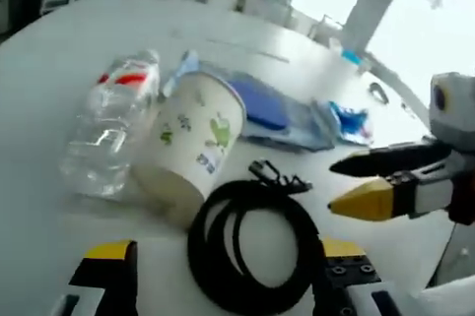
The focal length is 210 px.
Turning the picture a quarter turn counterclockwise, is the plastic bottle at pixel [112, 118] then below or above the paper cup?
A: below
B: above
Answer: A
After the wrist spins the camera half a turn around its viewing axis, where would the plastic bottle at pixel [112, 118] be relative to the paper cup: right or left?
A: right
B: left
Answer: A
